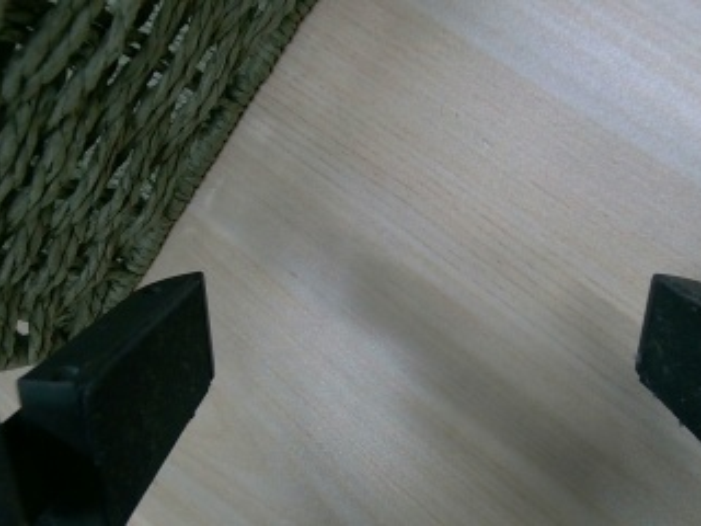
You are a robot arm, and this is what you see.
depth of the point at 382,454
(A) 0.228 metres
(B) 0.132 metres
(B) 0.132 metres
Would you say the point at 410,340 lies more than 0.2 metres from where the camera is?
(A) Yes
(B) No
(B) No
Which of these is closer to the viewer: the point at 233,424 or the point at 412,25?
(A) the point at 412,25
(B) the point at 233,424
(A) the point at 412,25
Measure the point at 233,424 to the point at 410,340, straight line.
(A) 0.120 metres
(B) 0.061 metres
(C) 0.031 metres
(B) 0.061 metres
